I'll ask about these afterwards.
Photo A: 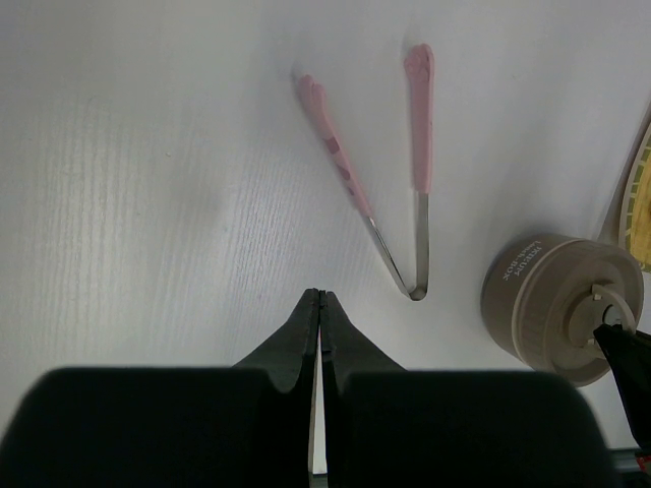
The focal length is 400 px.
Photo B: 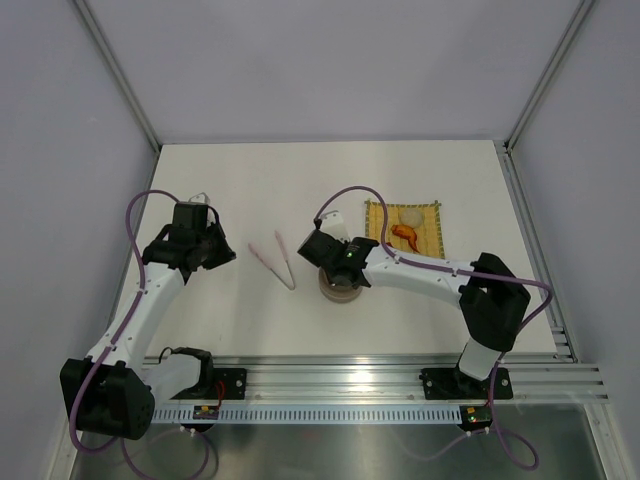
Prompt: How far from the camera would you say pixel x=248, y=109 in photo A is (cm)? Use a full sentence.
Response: Pixel x=248, y=109 in photo A lies at roughly 24.3 cm from the camera.

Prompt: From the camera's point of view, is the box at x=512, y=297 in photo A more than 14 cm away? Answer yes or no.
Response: yes

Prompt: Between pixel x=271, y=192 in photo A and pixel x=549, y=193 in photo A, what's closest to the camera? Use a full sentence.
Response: Of pixel x=549, y=193 in photo A and pixel x=271, y=192 in photo A, the one nearer the lens is pixel x=271, y=192 in photo A.

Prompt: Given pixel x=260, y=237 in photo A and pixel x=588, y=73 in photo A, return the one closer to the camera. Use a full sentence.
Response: Between pixel x=260, y=237 in photo A and pixel x=588, y=73 in photo A, the lens is nearest to pixel x=260, y=237 in photo A.

